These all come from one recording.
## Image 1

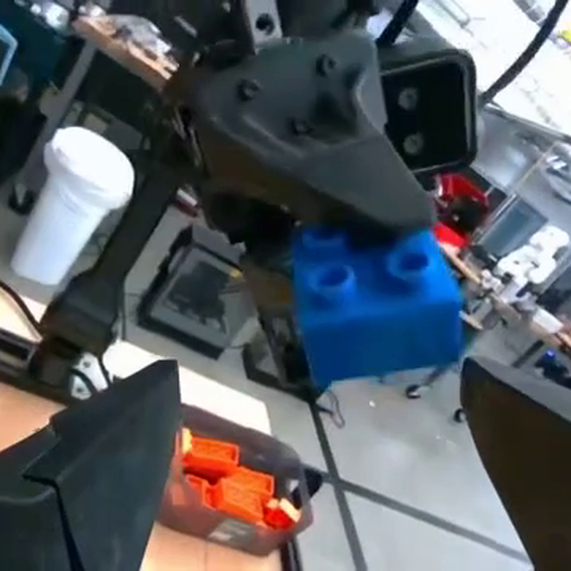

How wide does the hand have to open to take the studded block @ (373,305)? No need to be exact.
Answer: 3 cm.
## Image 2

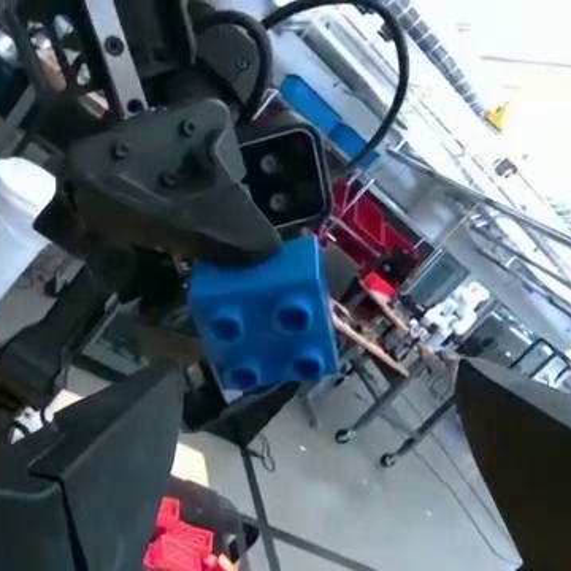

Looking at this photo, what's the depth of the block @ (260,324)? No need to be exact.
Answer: 13 cm.
